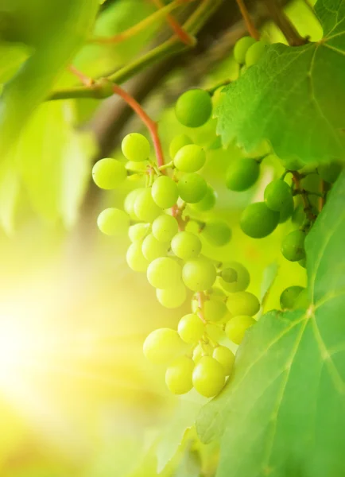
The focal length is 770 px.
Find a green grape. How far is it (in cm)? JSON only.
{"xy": [208, 377], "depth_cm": 30.1}
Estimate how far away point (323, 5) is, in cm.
30.5
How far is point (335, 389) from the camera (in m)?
0.267
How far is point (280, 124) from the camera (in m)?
0.280
